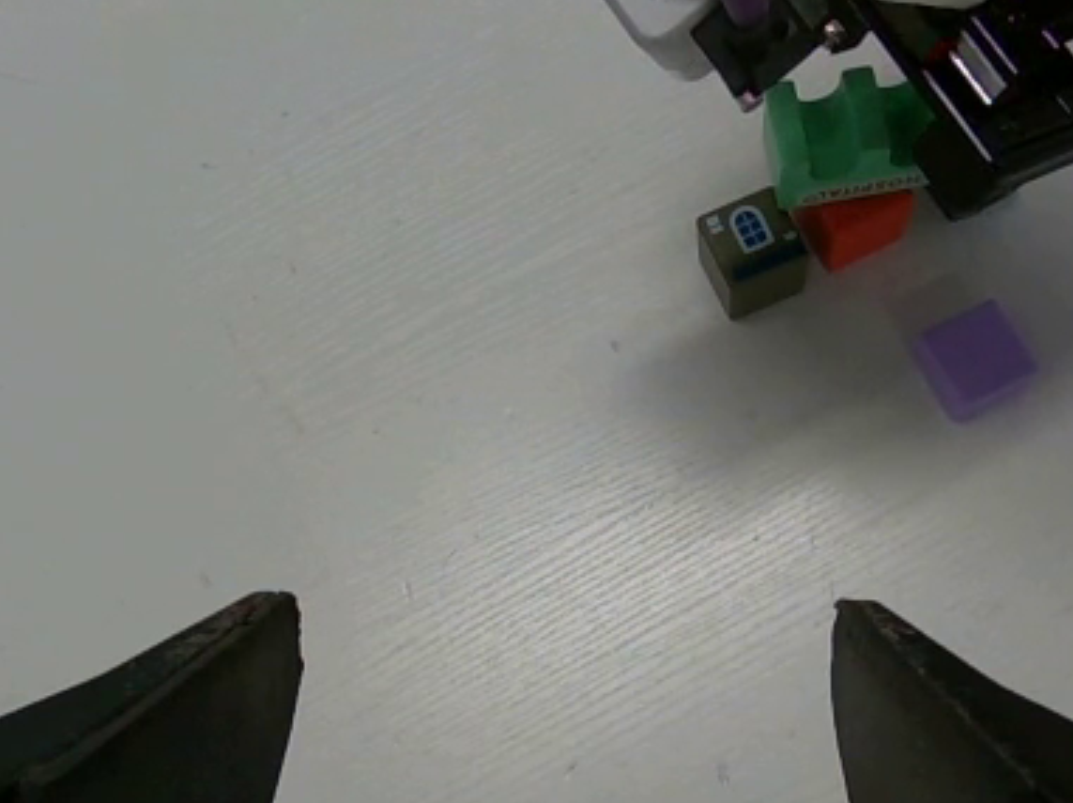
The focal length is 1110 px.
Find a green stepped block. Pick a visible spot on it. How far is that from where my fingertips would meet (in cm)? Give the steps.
Where the fingertips would meet: at (558, 622), depth ≈ 14.9 cm
Green stepped block: at (840, 147), depth ≈ 35.0 cm
Ahead = object depth − fingertip depth = 35.0 − 14.9 = 20.1 cm
Right of the fingertips ≈ 8.2 cm
Down from the fingertips ≈ -12.8 cm
Straight-line distance = √(ahead² + right² + down²) = √(20.1² + 8.2² + (-12.8)²) = 25.2 cm
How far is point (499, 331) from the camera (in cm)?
40.2
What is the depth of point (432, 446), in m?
0.39
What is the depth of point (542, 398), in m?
0.39
